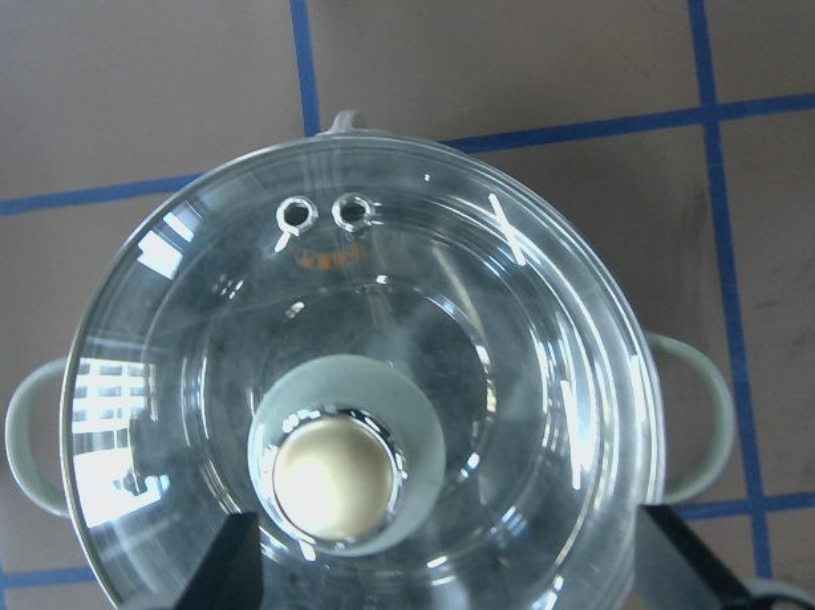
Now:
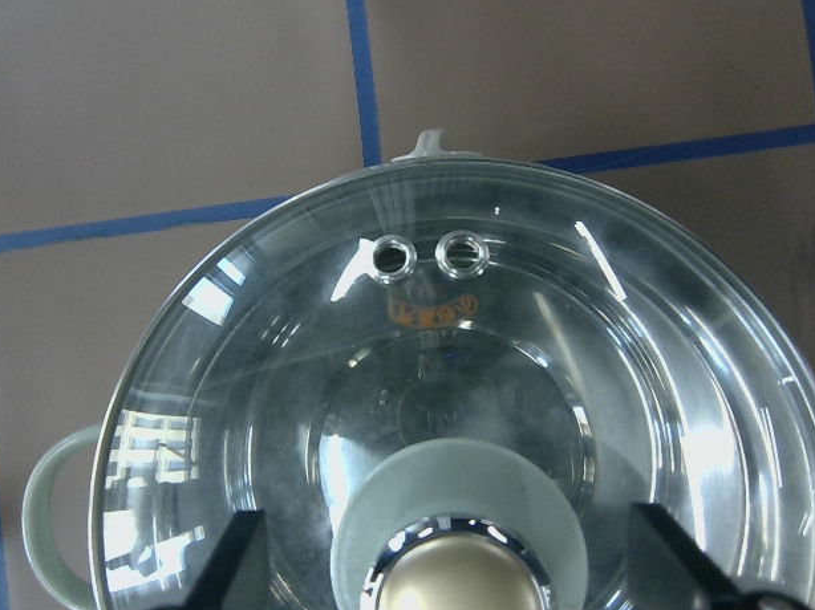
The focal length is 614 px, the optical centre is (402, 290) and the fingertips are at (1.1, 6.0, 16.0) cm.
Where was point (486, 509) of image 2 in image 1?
[364, 404]
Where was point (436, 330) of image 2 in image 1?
[360, 285]
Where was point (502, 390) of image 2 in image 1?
[417, 333]
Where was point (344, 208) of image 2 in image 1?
[264, 176]
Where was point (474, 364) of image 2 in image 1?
[394, 312]
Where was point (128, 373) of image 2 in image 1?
[84, 321]
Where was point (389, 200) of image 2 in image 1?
[300, 169]
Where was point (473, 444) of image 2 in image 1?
[359, 359]
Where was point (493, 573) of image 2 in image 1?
[363, 447]
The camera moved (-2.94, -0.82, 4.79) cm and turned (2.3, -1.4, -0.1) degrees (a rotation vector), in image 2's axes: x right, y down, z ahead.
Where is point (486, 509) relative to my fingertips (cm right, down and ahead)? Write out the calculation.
In image 1: (364, 404)
Lens distortion: small
With the camera's turn undone = (364, 404) rotated by (-2.3, 1.4, 0.1) degrees = (379, 429)
Shift in x = 379 - 486 = -107 px
Pixels from centre = 379 - 402 = -23 px
Depth = (focal length · move right - pixels from centre · move ahead) / shift = (614 · (-2.94) - (-23) · 4.79) / (-107) = (-1805.16 - (-110.17)) / (-107) = -1694.99 / (-107) = 15.8 cm
Right of the camera = (x - centre x) · depth / focal length = (486 - 402) · 15.8 / 614 = 2.2 cm
Down from the camera = (y - centre y) · depth / focal length = (509 - 290) · 15.8 / 614 = 5.6 cm
Offset = (right, down, depth) - fingertips = (2.2, 5.6, 15.8) - (1.1, 6.0, 16.0) = (1.1, -0.4, -0.2) cm
Would closing now pinch that exact spot? yes
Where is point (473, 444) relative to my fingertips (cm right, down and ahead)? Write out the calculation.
In image 1: (359, 359)
Lens distortion: small
With the camera's turn undone = (359, 359) rotated by (-2.3, 1.4, 0.1) degrees = (374, 384)
Shift in x = 374 - 473 = -99 px
Pixels from centre = 374 - 402 = -28 px
Depth = (focal length · move right - pixels from centre · move ahead) / shift = (614 · (-2.94) - (-28) · 4.79) / (-99) = (-1805.16 - (-134.12)) / (-99) = -1671.04 / (-99) = 16.9 cm
Right of the camera = (x - centre x) · depth / focal length = (473 - 402) · 16.9 / 614 = 2.0 cm
Down from the camera = (y - centre y) · depth / focal length = (444 - 290) · 16.9 / 614 = 4.2 cm
Offset = (right, down, depth) - fingertips = (2.0, 4.2, 16.9) - (1.1, 6.0, 16.0) = (0.9, -1.8, 0.9) cm
Would closing now pinch that exact spot? maybe
